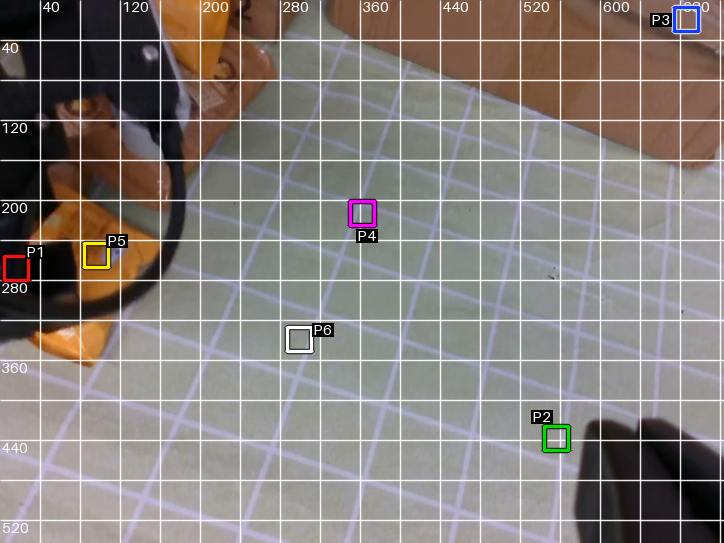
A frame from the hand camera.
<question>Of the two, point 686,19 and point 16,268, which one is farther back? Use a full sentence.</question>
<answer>Between point 686,19 and point 16,268, the one lying at greater depth is point 686,19.</answer>
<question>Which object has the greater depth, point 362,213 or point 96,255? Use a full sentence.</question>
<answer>Of point 362,213 and point 96,255, the more distant from the viewpoint is point 362,213.</answer>
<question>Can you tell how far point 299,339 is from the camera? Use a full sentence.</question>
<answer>From the viewpoint of this photo, point 299,339 is 15.0 in away.</answer>
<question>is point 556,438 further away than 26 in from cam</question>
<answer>No.</answer>
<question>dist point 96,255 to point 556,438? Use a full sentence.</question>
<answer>The vector from point 96,255 to point 556,438 has a length of 10.4 in.</answer>
